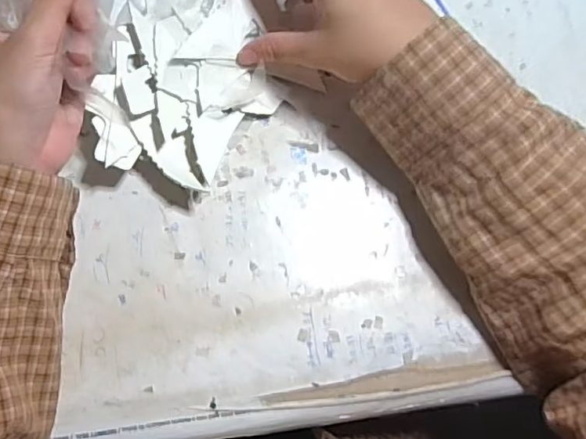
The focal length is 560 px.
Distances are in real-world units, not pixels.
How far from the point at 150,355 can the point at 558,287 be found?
8.76 inches

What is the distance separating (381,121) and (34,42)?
0.193 m

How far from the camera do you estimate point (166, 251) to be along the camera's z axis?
1.121ft

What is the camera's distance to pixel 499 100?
0.997 ft

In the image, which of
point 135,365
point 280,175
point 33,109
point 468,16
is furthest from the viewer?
point 468,16

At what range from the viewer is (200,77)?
1.138 feet

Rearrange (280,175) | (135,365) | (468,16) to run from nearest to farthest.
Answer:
(135,365), (280,175), (468,16)

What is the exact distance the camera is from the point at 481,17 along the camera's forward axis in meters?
0.414

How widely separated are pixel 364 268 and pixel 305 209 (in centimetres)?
5.1

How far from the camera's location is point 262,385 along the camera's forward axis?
333 millimetres

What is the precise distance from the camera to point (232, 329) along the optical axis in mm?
336

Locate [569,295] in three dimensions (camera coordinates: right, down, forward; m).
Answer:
(0.133, 0.038, 0.307)

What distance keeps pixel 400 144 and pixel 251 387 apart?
0.166 m

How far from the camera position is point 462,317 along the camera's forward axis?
0.358 m

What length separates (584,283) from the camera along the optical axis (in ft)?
0.991

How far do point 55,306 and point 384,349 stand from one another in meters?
0.195

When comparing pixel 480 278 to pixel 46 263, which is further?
pixel 480 278

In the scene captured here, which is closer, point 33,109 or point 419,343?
point 33,109

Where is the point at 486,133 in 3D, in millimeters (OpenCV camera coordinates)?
(94, -44, 305)

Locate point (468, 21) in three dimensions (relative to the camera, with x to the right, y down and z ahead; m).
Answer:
(0.116, -0.137, 0.412)

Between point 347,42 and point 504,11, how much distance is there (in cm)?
16.2

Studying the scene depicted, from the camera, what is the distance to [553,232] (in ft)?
1.023

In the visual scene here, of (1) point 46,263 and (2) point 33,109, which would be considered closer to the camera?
(2) point 33,109
